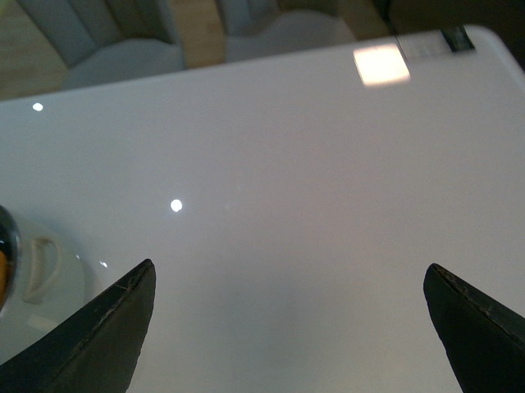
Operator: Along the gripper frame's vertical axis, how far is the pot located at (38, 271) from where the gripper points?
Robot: 18 centimeters down.
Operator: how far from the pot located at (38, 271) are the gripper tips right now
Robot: Approximately 36 centimeters.
